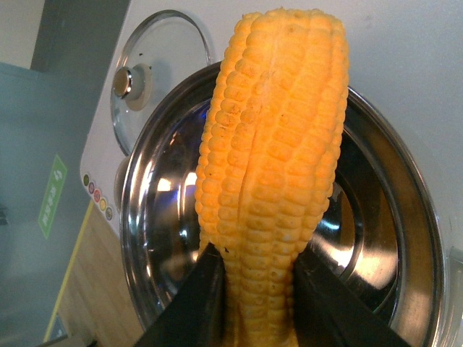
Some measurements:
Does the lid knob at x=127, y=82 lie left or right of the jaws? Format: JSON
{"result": "left"}
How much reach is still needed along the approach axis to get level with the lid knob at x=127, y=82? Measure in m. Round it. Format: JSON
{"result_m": 0.34}
